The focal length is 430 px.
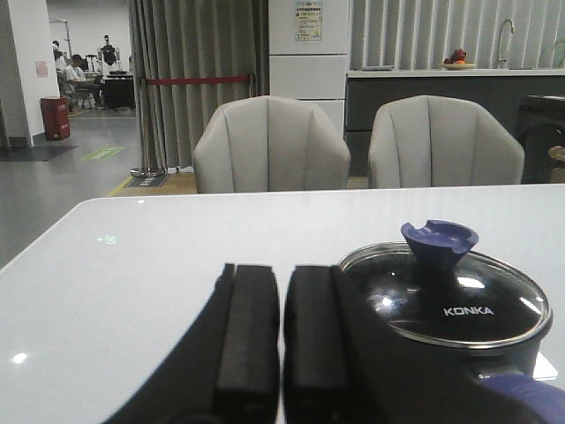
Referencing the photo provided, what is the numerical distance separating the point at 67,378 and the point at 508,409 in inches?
16.68

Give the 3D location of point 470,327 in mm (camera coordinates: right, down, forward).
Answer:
(132, 95, 308)

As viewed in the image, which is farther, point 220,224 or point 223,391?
point 220,224

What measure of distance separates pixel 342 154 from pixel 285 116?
24.3cm

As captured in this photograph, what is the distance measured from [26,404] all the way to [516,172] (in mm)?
1378

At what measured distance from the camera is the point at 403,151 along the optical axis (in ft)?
4.69

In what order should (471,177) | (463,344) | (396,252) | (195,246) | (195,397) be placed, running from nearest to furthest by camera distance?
(195,397) → (463,344) → (396,252) → (195,246) → (471,177)

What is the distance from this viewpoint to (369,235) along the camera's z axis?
0.72m

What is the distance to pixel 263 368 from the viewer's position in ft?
0.26

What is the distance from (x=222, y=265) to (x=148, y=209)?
0.29 m

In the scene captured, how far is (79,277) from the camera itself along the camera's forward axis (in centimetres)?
58.0

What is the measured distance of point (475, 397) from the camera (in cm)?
7.0

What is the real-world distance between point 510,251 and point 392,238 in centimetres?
17.3

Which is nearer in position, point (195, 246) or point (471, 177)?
point (195, 246)

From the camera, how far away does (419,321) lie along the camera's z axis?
0.32 metres

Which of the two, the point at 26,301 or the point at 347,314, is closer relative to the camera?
the point at 347,314

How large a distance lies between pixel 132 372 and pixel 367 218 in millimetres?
500

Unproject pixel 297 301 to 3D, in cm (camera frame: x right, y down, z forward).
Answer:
(0.3, 2.5, 10.0)

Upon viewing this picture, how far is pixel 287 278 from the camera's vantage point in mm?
576

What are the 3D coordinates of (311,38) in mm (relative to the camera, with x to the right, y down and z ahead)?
(215, -1188, 3357)

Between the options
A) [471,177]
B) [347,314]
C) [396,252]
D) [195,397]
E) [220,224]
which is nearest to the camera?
[195,397]

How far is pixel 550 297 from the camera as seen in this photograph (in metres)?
0.54

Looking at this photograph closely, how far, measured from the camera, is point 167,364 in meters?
0.08
